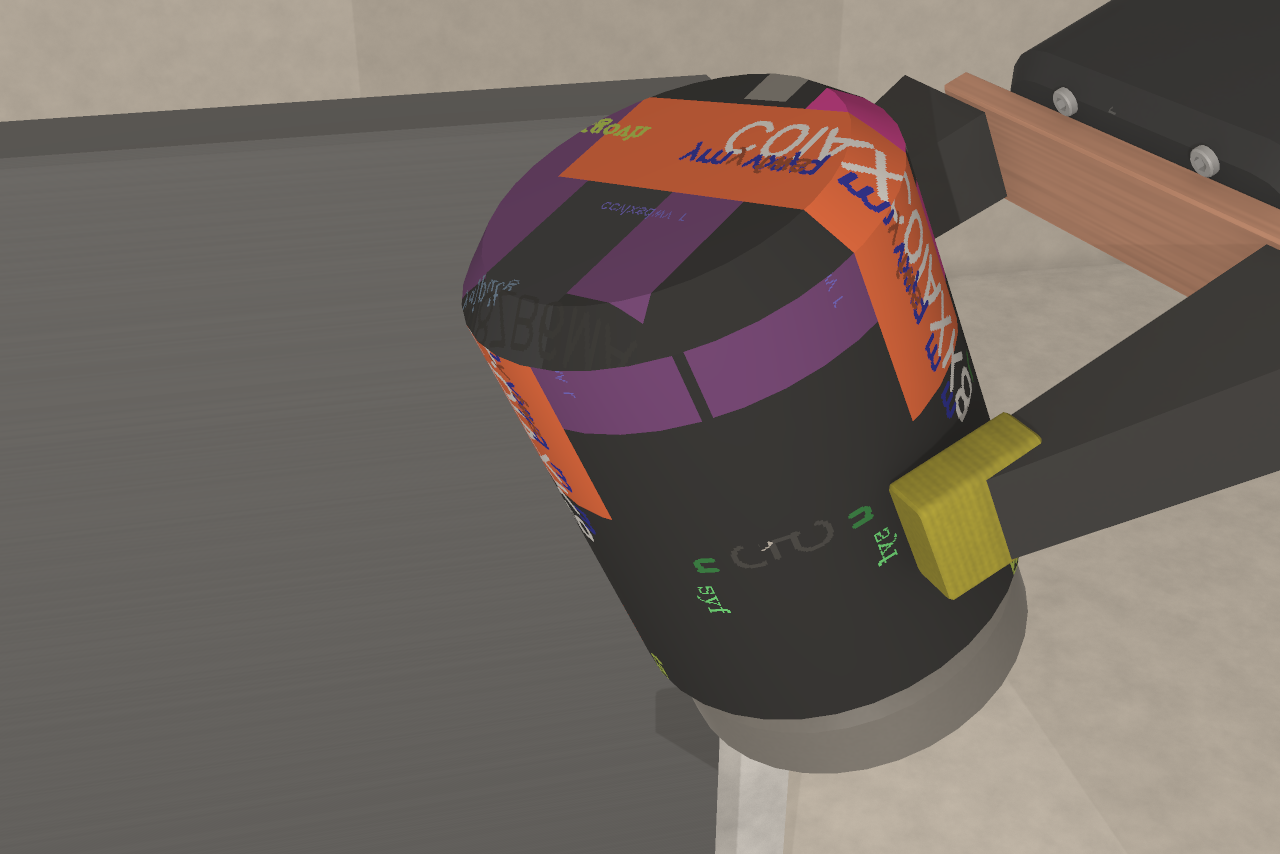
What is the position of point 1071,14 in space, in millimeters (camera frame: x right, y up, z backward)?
(846, 809, -2917)

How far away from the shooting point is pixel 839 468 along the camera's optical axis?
203 millimetres

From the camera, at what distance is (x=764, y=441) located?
0.646ft

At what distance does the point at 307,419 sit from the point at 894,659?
2.013 feet

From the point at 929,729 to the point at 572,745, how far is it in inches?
29.06

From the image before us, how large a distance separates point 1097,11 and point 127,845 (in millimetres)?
828

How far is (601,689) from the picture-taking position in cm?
93.8

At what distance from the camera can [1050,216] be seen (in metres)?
0.27

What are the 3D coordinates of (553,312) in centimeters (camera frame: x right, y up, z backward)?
(-1.1, 1.5, -19.6)

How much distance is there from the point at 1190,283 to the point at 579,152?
101 mm

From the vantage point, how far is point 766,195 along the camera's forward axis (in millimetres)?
197

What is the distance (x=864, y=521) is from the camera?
0.686 feet

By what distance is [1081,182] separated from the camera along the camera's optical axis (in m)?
0.25

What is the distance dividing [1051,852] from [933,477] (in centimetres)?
168.2

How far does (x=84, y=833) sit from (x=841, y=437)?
2.709 feet

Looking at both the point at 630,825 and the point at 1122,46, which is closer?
the point at 1122,46

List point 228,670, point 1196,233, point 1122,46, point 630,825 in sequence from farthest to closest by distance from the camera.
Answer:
point 630,825 > point 228,670 > point 1122,46 > point 1196,233

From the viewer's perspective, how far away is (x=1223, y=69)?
235mm

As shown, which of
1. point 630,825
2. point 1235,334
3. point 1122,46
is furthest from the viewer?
point 630,825

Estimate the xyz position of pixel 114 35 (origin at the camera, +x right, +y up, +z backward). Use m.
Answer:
(-0.923, 0.687, -2.611)

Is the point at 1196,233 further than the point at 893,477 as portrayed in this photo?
Yes

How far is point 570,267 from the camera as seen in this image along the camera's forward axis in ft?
0.66

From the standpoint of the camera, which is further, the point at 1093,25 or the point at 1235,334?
the point at 1093,25
